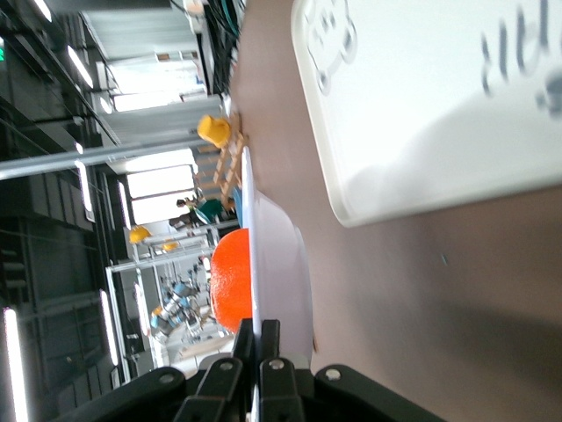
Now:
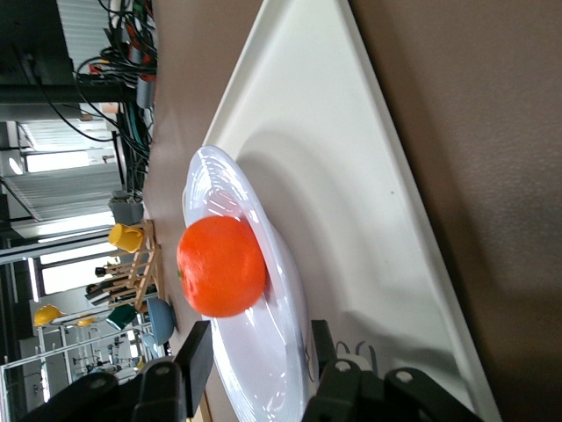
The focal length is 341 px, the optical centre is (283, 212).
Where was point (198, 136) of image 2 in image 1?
out of view
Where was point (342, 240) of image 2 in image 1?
out of view
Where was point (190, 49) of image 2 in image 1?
out of view
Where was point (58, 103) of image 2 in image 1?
out of view
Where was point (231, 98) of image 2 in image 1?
out of view
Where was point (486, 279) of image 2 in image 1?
out of view
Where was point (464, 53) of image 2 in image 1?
out of view
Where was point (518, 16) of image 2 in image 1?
out of view
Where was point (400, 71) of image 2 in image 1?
out of view
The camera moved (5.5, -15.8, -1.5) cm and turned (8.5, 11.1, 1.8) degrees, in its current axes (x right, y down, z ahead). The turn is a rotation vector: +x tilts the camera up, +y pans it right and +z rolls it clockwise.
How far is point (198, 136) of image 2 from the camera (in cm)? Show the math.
In image 1: out of view, so can't triangulate
Estimated depth: about 39.7 cm
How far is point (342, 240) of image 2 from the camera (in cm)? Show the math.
In image 1: out of view, so can't triangulate
Estimated depth: about 17.1 cm
